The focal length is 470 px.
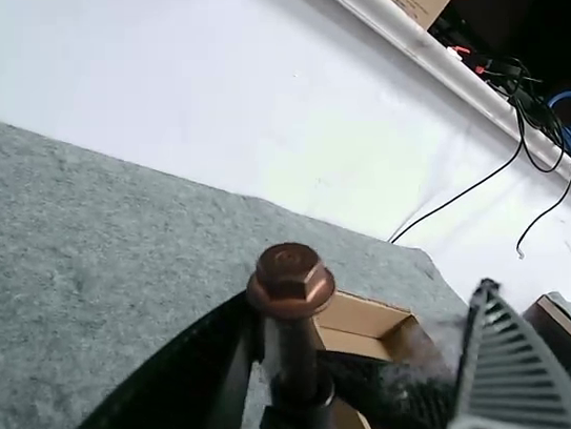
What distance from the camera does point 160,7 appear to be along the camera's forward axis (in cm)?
40.6

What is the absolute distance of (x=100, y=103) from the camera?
1.420 feet

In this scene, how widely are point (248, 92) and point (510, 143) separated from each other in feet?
1.483

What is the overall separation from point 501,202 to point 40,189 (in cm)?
71.6

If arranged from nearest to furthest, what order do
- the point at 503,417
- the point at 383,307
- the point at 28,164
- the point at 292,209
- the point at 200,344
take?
1. the point at 503,417
2. the point at 200,344
3. the point at 28,164
4. the point at 383,307
5. the point at 292,209

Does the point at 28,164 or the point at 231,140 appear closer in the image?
the point at 28,164

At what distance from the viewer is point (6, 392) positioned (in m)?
0.218

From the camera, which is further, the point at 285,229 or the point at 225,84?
the point at 285,229

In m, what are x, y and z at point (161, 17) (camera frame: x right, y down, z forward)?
(-0.105, -0.167, 0.411)

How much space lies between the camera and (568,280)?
44.36 inches

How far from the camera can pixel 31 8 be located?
0.368 m

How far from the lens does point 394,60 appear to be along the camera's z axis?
0.543 meters

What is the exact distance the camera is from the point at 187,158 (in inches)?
19.86

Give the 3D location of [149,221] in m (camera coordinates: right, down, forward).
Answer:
(-0.116, 0.006, 0.408)

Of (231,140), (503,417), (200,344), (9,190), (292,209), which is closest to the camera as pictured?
(503,417)

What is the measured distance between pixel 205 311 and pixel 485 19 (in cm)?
63.4

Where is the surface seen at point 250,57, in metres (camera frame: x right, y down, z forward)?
(-0.034, -0.153, 0.468)

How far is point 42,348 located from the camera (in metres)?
0.249

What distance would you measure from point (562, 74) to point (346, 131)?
1.778 ft

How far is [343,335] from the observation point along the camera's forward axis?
0.430m

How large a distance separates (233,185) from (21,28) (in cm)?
25.5

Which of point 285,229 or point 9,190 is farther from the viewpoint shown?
point 285,229

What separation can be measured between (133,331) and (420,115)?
1.519ft
